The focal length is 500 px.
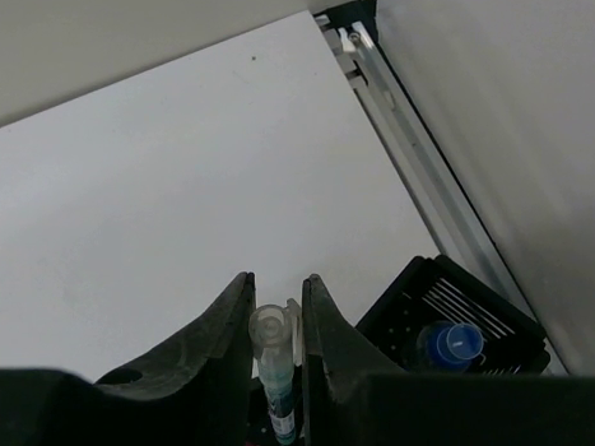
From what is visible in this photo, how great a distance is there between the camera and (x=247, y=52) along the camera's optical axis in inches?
17.94

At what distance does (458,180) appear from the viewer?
45.9cm

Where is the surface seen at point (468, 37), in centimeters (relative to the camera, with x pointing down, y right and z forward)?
(-12.8, 11.8, 34.4)

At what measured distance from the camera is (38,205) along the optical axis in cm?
41.8

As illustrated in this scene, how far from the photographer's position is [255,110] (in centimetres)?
43.6

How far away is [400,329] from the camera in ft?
1.190

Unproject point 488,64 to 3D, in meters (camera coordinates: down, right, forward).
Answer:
(-0.107, 0.129, 0.334)

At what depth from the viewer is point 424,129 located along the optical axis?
1.562ft

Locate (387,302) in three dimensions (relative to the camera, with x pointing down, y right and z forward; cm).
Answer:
(4.3, 4.9, 26.9)

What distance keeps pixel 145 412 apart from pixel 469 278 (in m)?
0.248

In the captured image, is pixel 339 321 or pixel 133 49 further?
pixel 133 49

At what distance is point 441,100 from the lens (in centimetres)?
41.9

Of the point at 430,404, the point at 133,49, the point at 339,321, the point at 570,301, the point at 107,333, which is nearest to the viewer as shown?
the point at 430,404

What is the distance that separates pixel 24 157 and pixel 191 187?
0.154 m

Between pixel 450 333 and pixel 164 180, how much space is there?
272mm

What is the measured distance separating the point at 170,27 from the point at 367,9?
196 mm

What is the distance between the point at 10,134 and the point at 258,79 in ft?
0.741

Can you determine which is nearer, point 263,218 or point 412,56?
point 263,218

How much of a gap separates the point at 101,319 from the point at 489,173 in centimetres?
32.4

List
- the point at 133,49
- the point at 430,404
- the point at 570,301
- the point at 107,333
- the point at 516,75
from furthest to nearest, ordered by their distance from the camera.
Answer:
1. the point at 133,49
2. the point at 107,333
3. the point at 570,301
4. the point at 516,75
5. the point at 430,404

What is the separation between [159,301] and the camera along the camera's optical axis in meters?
0.385

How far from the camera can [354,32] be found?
504 millimetres
